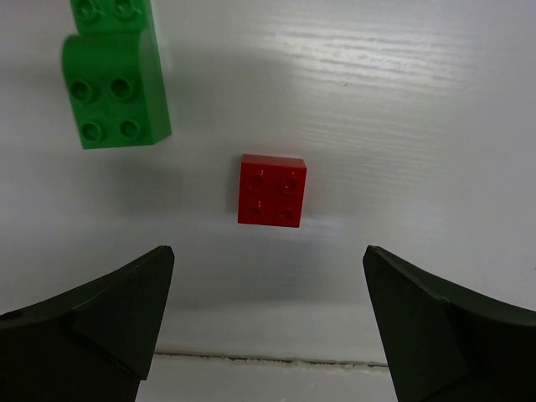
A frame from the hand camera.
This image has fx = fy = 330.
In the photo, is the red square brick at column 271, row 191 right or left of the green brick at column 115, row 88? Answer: right
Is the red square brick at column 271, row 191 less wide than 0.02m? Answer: no
